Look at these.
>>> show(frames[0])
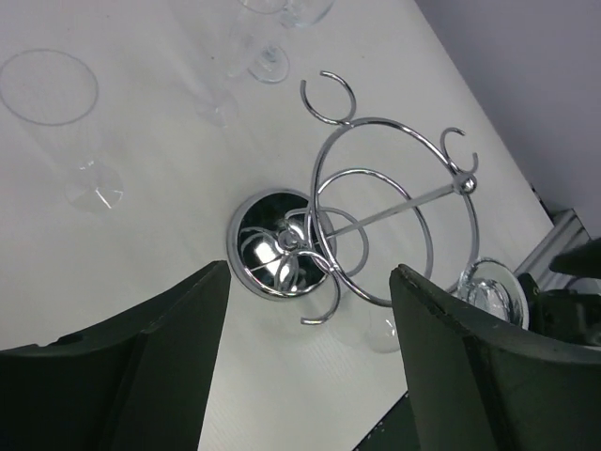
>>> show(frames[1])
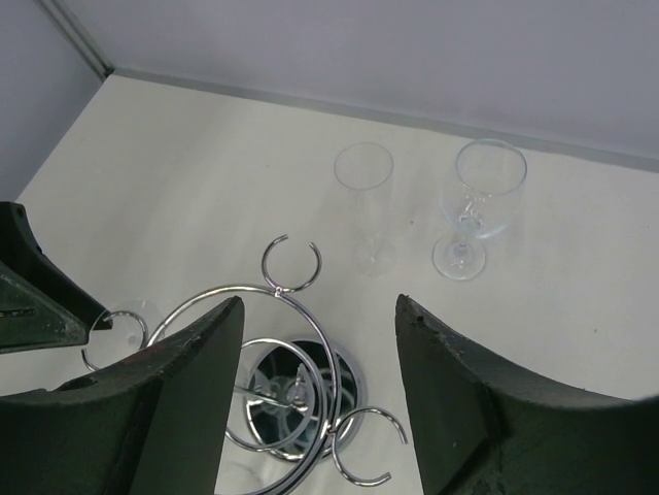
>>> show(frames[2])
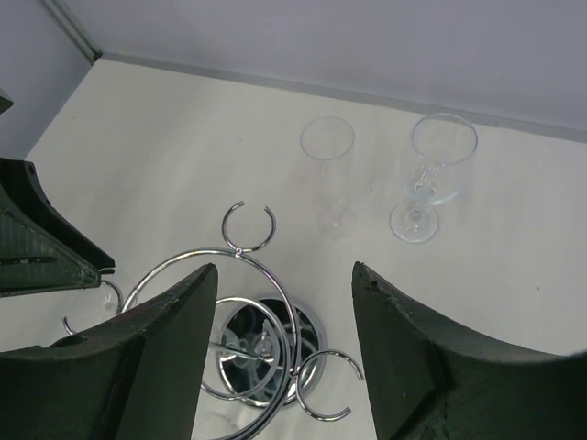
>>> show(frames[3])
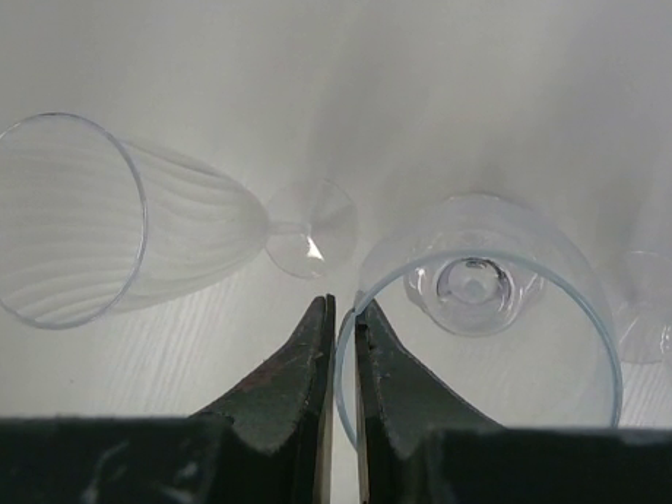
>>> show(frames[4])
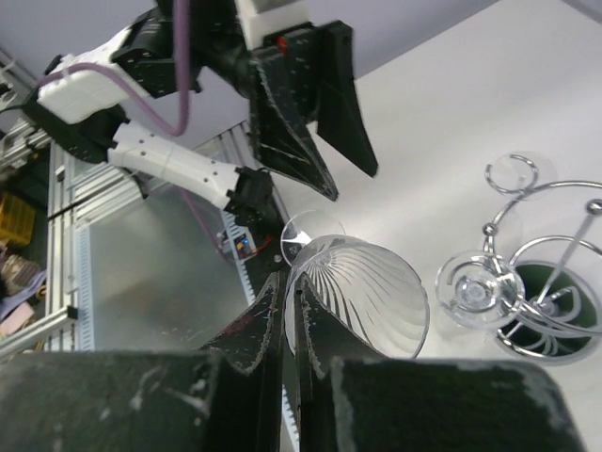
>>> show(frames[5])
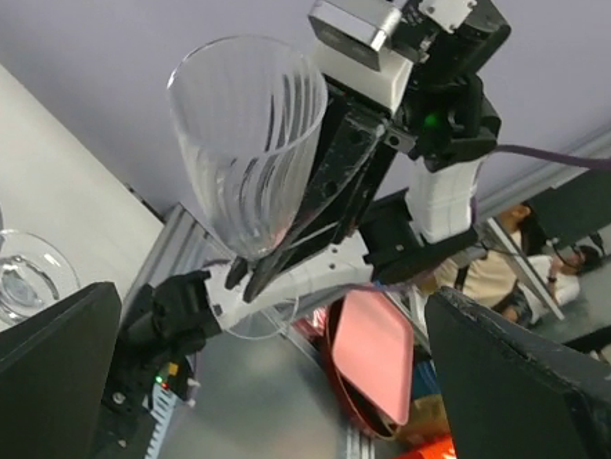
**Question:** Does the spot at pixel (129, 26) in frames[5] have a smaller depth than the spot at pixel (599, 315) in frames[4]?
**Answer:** No

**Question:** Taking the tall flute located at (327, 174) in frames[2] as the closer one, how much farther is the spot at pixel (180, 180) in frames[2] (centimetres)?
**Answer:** ~23.2 cm

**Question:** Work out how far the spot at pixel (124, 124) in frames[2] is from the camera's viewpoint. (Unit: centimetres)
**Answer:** ~69.3 cm

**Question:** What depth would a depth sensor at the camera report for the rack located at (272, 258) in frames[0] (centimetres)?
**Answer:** ~46.0 cm

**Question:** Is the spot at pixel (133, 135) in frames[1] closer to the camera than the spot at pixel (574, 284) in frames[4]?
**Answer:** No

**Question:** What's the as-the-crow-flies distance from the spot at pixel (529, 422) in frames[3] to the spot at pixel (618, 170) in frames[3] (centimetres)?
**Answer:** ~14.4 cm

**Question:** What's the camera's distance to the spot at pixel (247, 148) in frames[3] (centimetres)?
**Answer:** ~34.6 cm

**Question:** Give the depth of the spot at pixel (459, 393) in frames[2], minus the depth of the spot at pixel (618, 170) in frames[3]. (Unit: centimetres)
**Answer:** -23.4 cm

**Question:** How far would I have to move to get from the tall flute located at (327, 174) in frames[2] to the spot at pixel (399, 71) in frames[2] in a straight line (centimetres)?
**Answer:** ~30.6 cm

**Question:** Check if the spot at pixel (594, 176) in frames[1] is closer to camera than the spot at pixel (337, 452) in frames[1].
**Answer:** No

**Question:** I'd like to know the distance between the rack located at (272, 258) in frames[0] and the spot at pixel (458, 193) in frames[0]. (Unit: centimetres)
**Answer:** ~28.1 cm

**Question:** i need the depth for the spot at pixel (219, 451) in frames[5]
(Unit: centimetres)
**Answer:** ~72.8 cm

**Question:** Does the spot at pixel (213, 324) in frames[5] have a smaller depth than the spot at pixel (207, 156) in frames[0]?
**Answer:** No

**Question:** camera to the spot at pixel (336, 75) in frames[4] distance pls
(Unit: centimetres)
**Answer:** ~30.3 cm

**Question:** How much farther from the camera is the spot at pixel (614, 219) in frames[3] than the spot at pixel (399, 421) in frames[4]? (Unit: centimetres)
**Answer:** 26.2 cm

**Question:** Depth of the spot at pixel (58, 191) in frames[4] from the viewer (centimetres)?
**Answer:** ~101.8 cm

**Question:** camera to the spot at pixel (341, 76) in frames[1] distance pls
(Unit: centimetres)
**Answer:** ~64.0 cm

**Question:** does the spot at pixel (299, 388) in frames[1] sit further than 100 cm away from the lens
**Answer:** No

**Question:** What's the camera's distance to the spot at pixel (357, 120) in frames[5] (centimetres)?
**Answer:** ~29.9 cm

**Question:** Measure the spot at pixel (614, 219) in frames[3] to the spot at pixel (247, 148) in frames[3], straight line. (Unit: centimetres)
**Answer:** ~21.1 cm

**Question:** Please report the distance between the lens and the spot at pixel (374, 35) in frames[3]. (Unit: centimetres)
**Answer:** ~32.2 cm

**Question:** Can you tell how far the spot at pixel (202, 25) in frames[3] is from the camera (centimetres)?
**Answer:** ~35.0 cm

